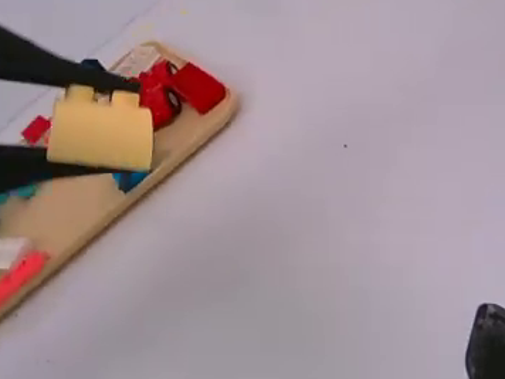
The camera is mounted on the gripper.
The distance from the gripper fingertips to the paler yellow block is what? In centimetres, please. Roughly 9.6 cm
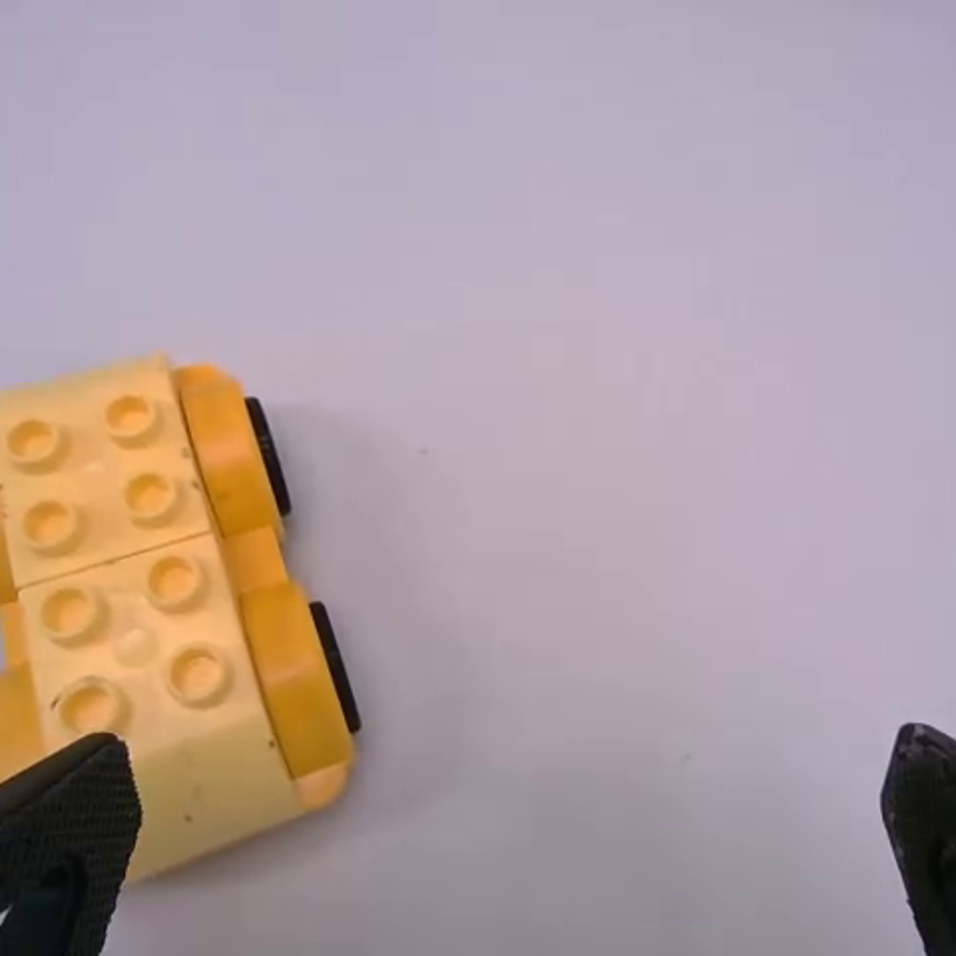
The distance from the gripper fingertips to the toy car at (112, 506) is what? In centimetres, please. Roughly 8.3 cm
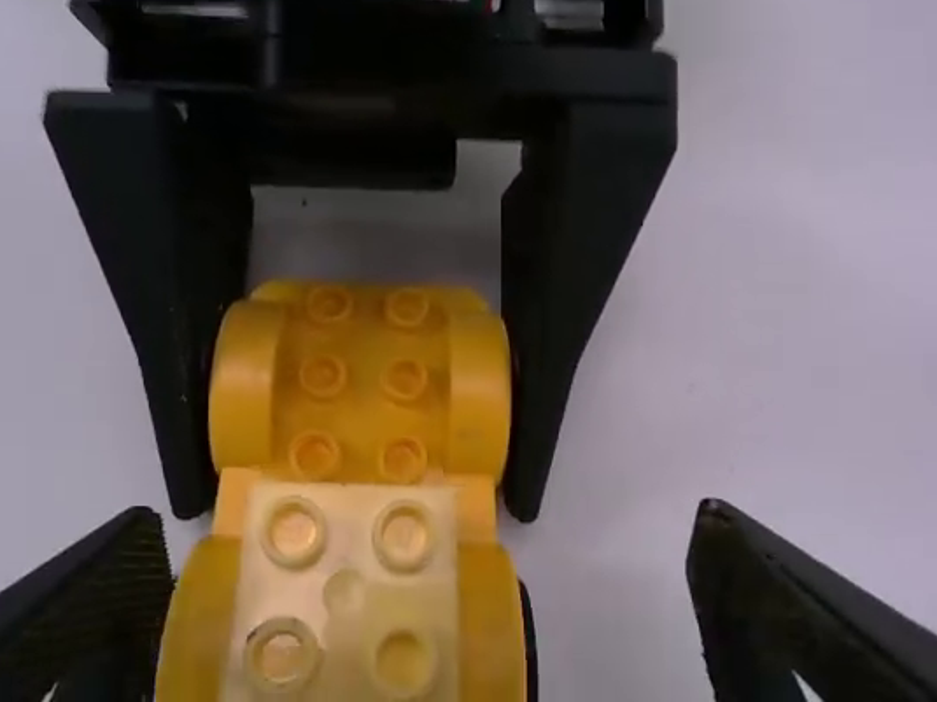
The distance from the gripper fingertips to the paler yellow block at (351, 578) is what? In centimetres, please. Roughly 1.2 cm
